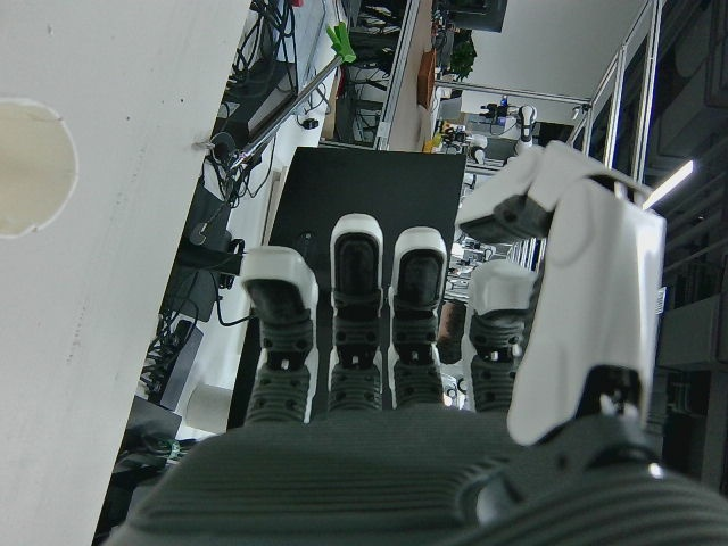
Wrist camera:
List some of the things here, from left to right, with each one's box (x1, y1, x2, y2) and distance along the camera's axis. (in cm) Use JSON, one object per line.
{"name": "white paper roll", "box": [184, 384, 232, 433], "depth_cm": 95.2}
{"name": "black panel", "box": [239, 148, 465, 413], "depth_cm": 90.0}
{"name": "green plastic clamp", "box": [326, 22, 356, 64], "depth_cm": 127.8}

